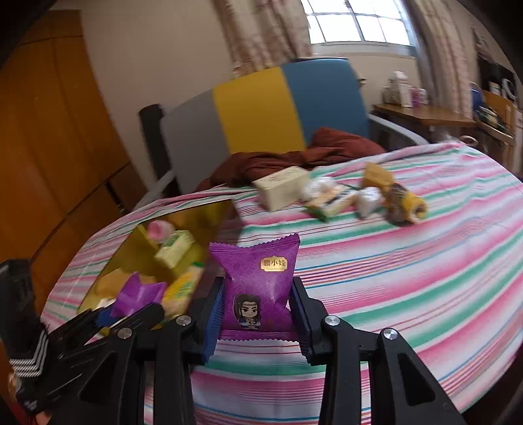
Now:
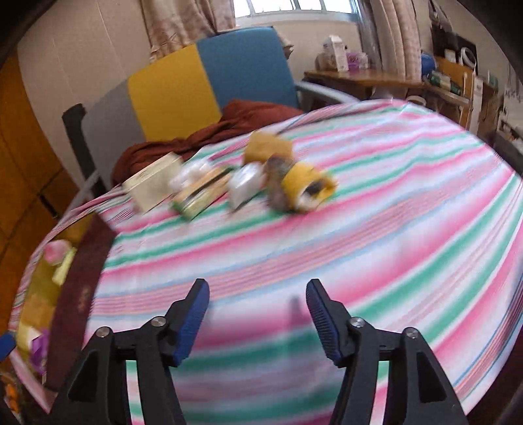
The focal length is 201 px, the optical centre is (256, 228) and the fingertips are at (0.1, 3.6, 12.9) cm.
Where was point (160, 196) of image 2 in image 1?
[289, 200]
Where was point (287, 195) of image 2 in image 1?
[404, 211]
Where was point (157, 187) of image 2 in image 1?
[288, 192]
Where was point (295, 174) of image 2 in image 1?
[409, 198]
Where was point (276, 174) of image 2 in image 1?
[396, 196]
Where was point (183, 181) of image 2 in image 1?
[315, 191]
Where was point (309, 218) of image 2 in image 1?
[414, 228]
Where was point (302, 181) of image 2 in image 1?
[413, 203]
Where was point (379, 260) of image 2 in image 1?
[454, 257]
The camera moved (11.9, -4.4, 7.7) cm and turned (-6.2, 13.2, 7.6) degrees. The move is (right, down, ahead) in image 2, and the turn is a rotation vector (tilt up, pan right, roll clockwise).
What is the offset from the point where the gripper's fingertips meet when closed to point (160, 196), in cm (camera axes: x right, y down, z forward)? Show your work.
In image 1: (289, 200)
Lens distortion: too large to triangulate
Depth ≈ 29.1 cm
Right of the camera ≈ -15.3 cm
Down from the camera ≈ -5.1 cm
From the fingertips = (right, down, depth) − fingertips = (-15.3, -5.1, 29.1) − (0.1, 3.6, 12.9) = (-15.4, -8.7, 16.2) cm
Between the fingers? no
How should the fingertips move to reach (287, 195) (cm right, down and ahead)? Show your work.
In image 1: (404, 211)
Lens distortion: too large to triangulate
Depth ≈ 19.5 cm
Right of the camera = (x − centre x) × depth ÷ focal length = (287 − 256) × 19.5 ÷ 201 = 3.0 cm
Down from the camera = (y − centre y) × depth ÷ focal length = (195 − 228) × 19.5 ÷ 201 = -3.2 cm
From the fingertips = (right, down, depth) − fingertips = (3.0, -3.2, 19.5) − (0.1, 3.6, 12.9) = (2.9, -6.8, 6.6) cm
Between the fingers? no
